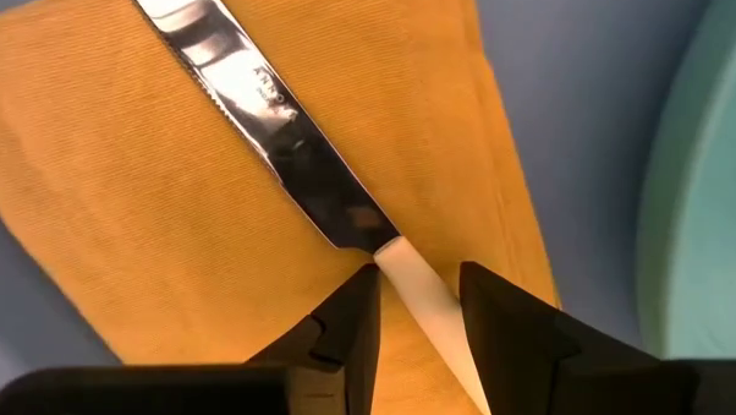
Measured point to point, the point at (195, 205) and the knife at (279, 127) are 3.0 centimeters apart.
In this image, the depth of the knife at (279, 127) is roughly 9.7 centimeters.
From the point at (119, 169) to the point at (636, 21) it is 13.9 centimeters.
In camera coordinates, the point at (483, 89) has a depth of 10.2 centimeters.
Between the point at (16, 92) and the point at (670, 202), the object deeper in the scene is the point at (670, 202).
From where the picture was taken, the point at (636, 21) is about 10.3 centimeters away.
